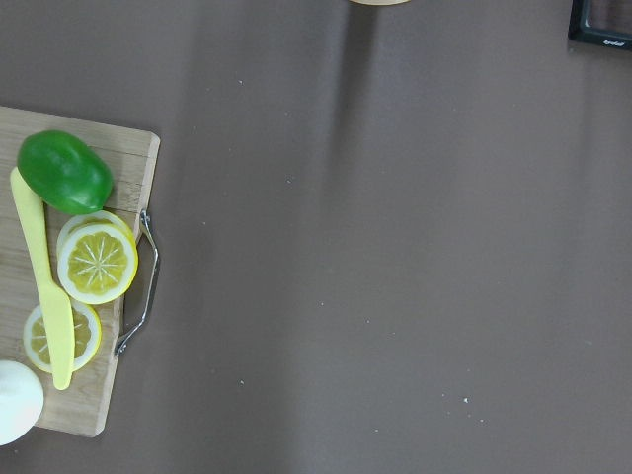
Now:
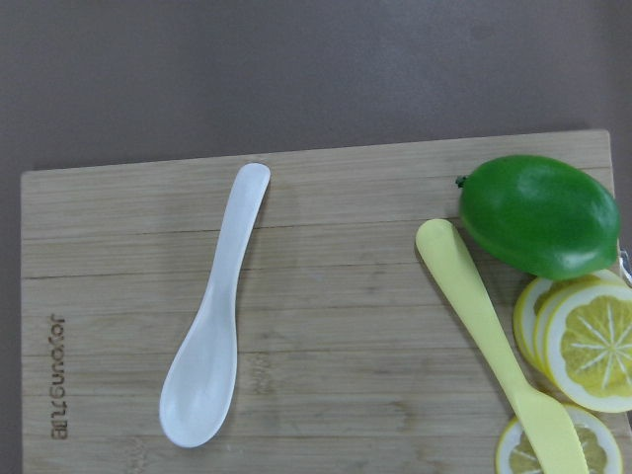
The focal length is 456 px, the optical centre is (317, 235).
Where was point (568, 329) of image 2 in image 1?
[78, 248]
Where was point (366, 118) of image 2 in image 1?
[18, 89]
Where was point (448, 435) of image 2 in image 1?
[3, 306]
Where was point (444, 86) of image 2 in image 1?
[74, 80]
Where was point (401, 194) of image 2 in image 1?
[14, 143]
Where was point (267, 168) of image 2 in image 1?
out of view
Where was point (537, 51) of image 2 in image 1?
[140, 73]
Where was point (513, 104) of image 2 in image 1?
[114, 103]
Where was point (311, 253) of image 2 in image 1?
out of view
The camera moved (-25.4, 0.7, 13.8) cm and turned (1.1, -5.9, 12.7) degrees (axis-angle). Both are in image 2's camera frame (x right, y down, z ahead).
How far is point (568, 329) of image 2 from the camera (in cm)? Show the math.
In image 1: (78, 248)
Lens distortion: small
With the camera's turn undone = (78, 248) rotated by (-1.1, 5.9, -12.7) degrees = (143, 301)
Shift in x = 143 - 568 = -425 px
Pixels from centre = 143 - 317 = -174 px
Depth = (focal length * move right - pixels from centre * move ahead) / shift = (456 * (-25.4) - (-174) * 13.8) / (-425) = (-11582.4 - (-2401.2)) / (-425) = -9181.2 / (-425) = 21.6 cm
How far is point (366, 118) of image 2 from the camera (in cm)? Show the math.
In image 1: (18, 89)
Lens distortion: small
With the camera's turn undone = (18, 89) rotated by (-1.1, 5.9, -12.7) degrees = (60, 167)
Shift in x = 60 - 366 = -306 px
Pixels from centre = 60 - 317 = -257 px
Depth = (focal length * move right - pixels from centre * move ahead) / shift = (456 * (-25.4) - (-257) * 13.8) / (-306) = (-11582.4 - (-3546.6)) / (-306) = -8035.8 / (-306) = 26.3 cm
